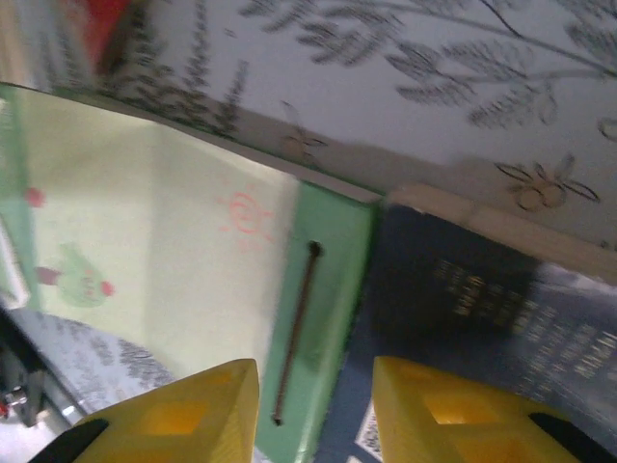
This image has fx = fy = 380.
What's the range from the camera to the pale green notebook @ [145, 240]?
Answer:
approx. 13.2 centimeters
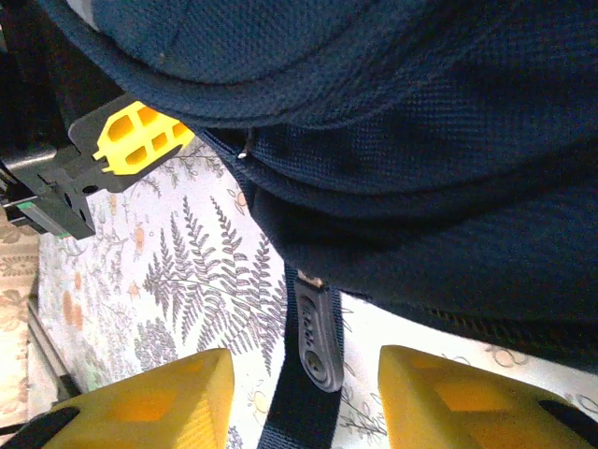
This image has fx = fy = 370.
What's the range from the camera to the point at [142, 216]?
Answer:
approx. 26.4 centimeters
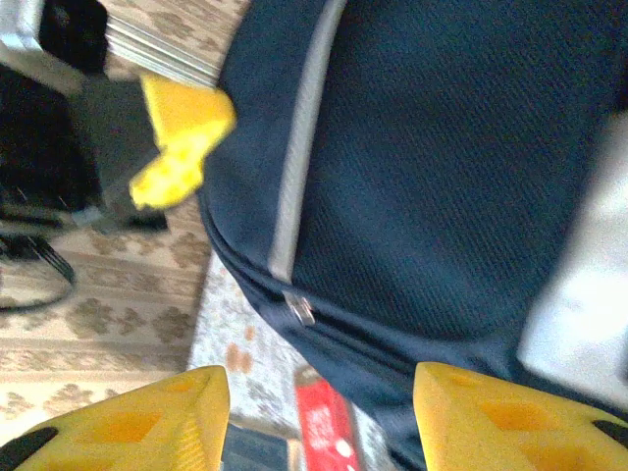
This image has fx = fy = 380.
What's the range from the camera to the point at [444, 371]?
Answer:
approx. 8.3 centimeters
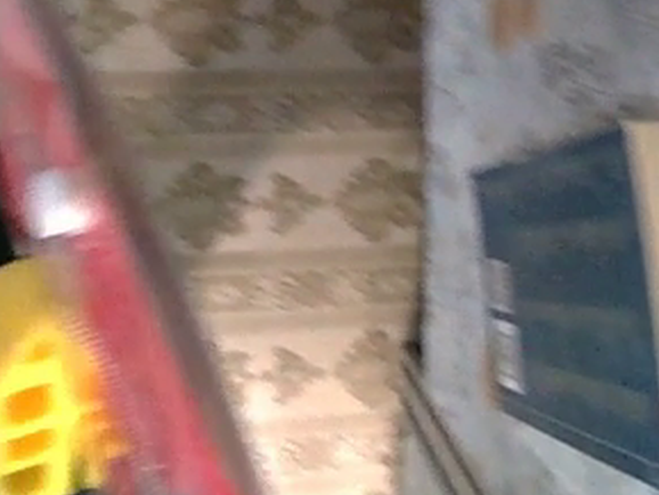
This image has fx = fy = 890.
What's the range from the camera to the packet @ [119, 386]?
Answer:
approx. 15.7 centimeters
